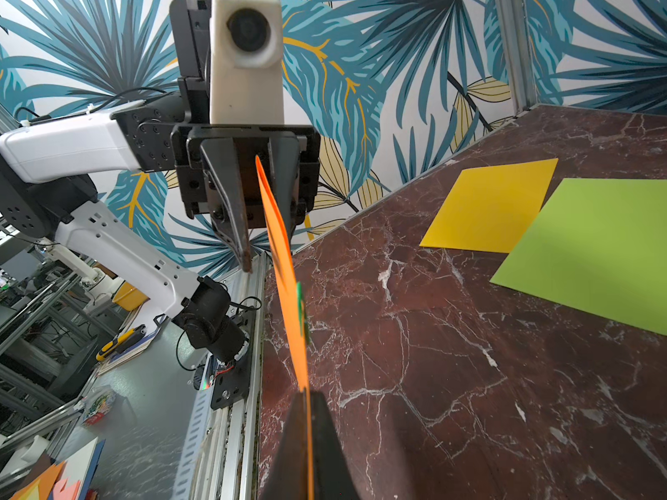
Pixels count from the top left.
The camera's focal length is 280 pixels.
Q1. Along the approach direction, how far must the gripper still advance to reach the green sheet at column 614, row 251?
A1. Roughly 8.7 inches

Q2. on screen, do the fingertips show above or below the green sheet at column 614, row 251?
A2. Below

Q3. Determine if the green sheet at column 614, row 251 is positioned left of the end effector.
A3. No

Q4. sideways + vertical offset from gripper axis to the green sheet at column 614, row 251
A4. 13.6 inches to the right; 2.3 inches down

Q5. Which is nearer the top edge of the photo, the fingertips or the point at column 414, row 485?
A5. The fingertips

